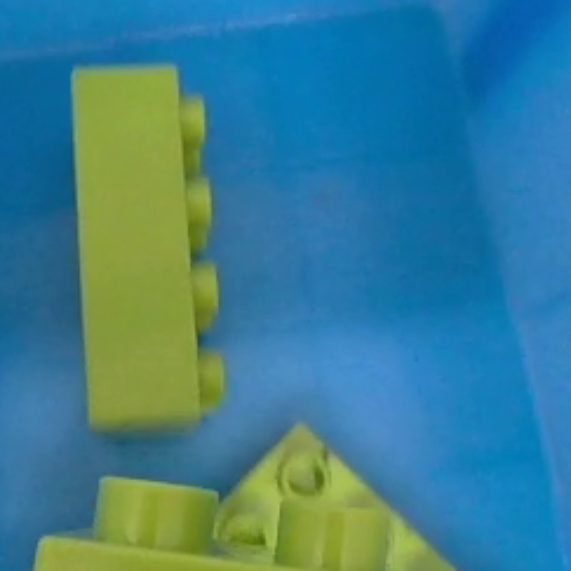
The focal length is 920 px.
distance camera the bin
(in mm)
155 mm

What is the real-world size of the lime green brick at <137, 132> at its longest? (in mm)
64 mm

